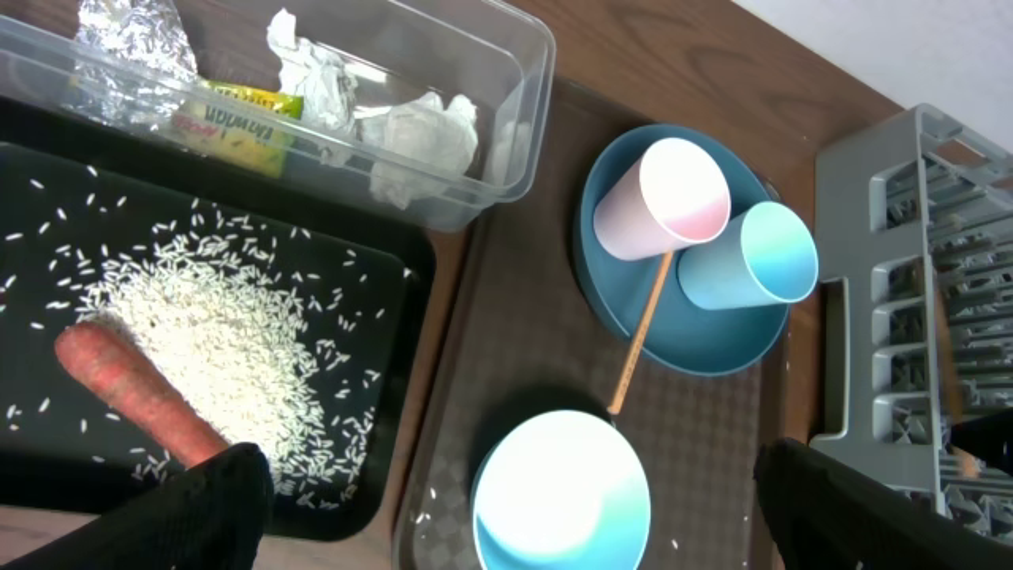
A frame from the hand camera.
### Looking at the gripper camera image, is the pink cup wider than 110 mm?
no

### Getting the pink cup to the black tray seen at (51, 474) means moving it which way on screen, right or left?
left

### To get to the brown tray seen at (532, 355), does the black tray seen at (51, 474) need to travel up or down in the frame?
up

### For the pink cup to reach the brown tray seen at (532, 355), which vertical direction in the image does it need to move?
down

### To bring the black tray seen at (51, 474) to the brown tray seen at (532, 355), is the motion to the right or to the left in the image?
right

